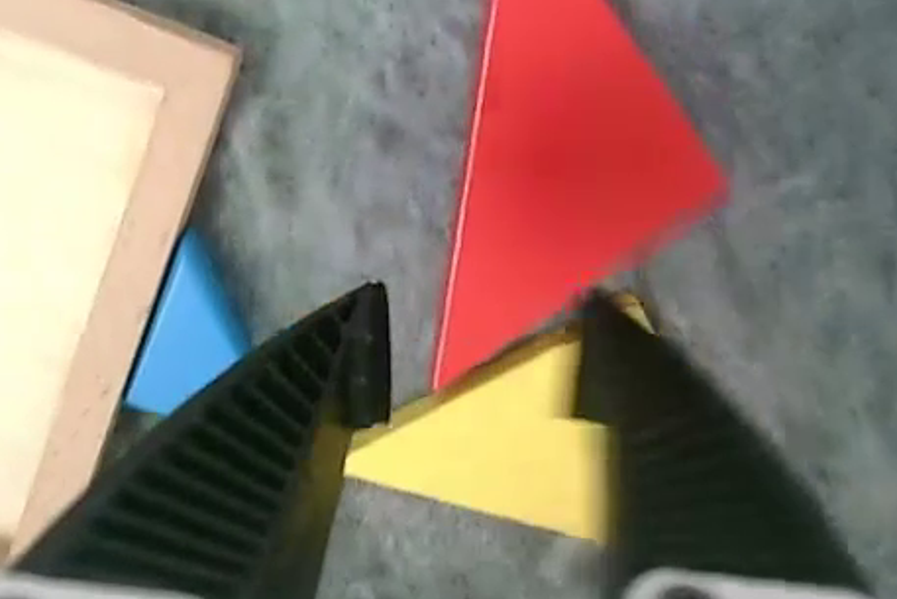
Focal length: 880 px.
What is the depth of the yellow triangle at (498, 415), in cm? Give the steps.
Actual size ≈ 3.4 cm
Edge pixels: (474, 509), (516, 350)
Size in the image = √((516 - 474)² + (509 - 350)²) = 164 px
Depth = focal length × actual size / size in the image = 880 × 3.4 / 164 = 18.2 cm
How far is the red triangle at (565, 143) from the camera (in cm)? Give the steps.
Actual size ≈ 4.8 cm
Edge pixels: (472, 129), (720, 167)
Size in the image = √((720 - 472)² + (167 - 129)²) = 251 px
Depth = focal length × actual size / size in the image = 880 × 4.8 / 251 = 16.8 cm
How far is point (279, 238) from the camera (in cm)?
17.0
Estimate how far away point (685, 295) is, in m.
0.177
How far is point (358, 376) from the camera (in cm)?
11.3
